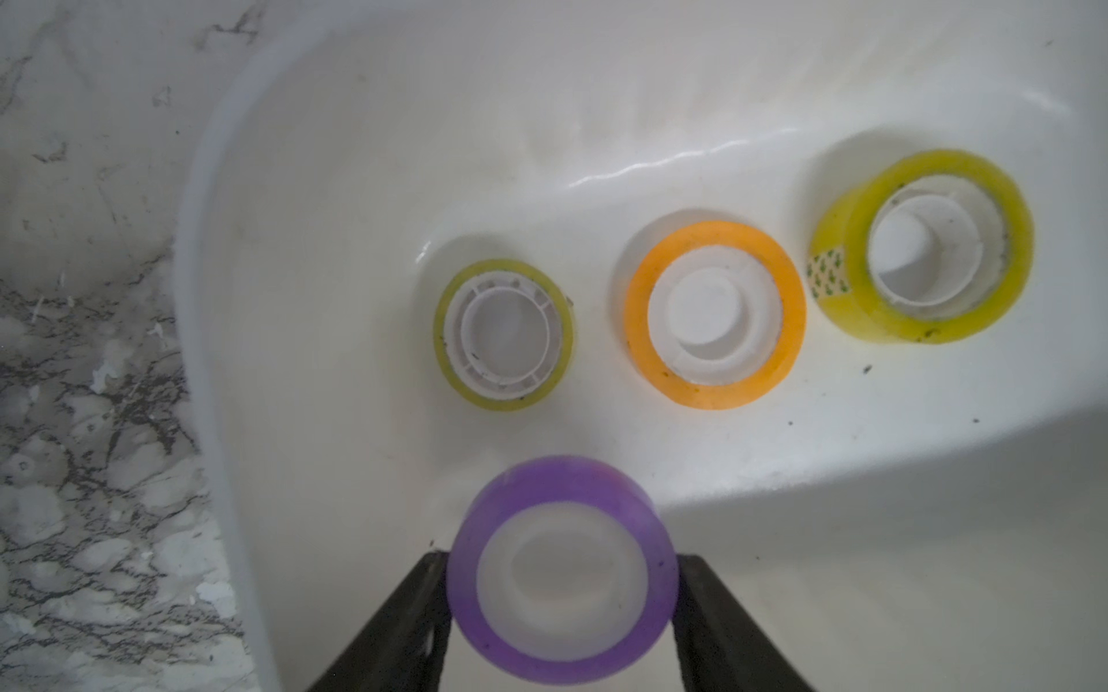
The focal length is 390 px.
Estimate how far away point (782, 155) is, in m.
0.12
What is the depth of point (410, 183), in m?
0.10
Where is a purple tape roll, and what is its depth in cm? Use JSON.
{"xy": [544, 479], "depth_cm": 7.9}
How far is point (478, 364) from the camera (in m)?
0.13
